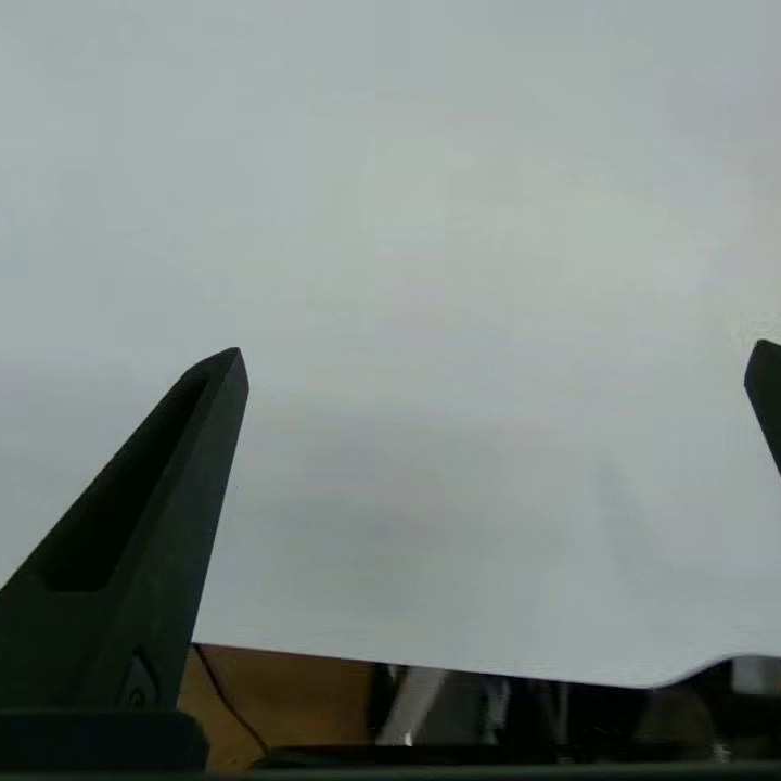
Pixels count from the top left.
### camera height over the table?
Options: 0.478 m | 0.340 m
0.340 m

